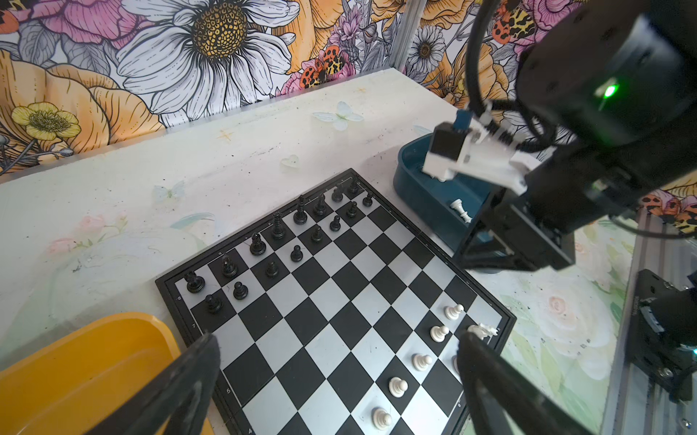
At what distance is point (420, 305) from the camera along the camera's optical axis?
313mm

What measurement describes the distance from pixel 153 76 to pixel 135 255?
29.0cm

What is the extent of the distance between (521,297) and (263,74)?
0.63 metres

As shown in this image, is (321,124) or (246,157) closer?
(246,157)

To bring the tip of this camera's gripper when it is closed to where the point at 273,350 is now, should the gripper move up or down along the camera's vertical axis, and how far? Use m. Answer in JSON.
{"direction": "down", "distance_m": 0.087}

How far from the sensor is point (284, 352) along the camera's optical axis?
257 millimetres

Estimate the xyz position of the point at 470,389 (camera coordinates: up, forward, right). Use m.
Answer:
(-0.063, 0.091, 0.049)

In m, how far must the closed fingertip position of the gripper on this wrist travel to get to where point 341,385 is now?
0.19

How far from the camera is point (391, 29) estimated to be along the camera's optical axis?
74.0cm

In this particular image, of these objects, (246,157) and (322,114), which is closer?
(246,157)

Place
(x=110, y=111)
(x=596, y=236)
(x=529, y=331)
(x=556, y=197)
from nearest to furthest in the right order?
(x=556, y=197), (x=529, y=331), (x=110, y=111), (x=596, y=236)

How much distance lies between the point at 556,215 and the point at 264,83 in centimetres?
57.5

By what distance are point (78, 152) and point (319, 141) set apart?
0.41 metres

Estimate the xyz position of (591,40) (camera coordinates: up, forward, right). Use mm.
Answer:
(85, 131, 135)

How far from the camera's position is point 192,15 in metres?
0.40

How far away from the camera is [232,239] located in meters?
0.33

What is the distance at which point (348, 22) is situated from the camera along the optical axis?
2.019 ft

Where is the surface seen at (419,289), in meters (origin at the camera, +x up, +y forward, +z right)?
(-0.099, 0.325, 0.106)

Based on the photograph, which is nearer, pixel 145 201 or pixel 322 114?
pixel 145 201

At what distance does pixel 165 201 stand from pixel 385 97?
559 millimetres

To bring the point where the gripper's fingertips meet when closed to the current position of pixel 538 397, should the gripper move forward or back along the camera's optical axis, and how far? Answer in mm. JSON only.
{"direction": "back", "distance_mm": 27}

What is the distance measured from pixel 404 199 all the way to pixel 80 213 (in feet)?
1.57

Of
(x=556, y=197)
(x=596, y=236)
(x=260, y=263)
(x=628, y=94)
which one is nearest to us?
(x=628, y=94)

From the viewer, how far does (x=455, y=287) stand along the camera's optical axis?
1.106 feet

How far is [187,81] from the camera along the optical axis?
0.45 metres

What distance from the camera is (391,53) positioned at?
809 mm

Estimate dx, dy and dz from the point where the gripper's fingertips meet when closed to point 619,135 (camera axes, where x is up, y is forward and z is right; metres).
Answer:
(0.090, 0.046, 0.161)
